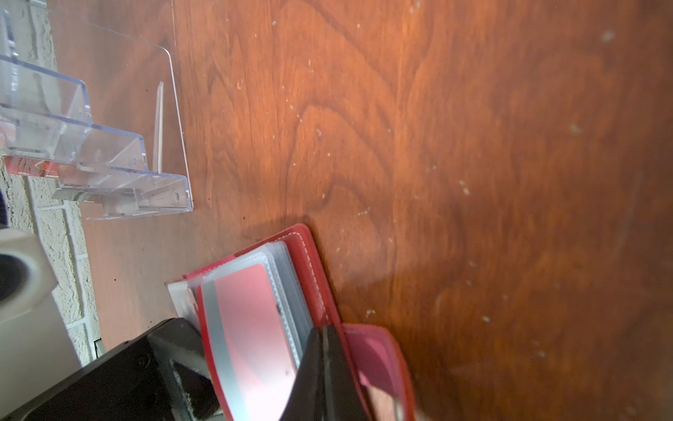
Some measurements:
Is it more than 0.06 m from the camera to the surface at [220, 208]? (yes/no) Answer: Yes.
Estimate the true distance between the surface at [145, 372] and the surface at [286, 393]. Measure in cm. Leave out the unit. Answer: 10
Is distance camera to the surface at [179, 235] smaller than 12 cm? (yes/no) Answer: No.
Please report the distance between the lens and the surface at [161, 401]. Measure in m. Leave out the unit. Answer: 0.14
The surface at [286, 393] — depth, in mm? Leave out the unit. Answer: 94
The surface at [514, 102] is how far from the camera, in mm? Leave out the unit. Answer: 56
